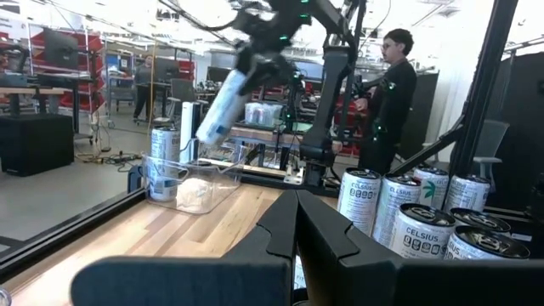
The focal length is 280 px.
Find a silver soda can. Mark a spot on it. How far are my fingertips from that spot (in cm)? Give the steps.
Where the fingertips would meet: pixel (299, 203), depth ≈ 11.0 cm
Silver soda can: pixel (474, 243), depth ≈ 23.4 cm
Forward = object depth − fingertip depth = 23.4 − 11.0 = 12.4 cm
Right of the fingertips ≈ 16.3 cm
Down from the fingertips ≈ 5.7 cm
Straight-line distance = √(forward² + right² + down²) = √(12.4² + 16.3² + 5.7²) = 21.3 cm
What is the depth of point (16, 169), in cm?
286.1
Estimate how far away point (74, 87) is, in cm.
393.8
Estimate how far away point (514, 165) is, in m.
2.173
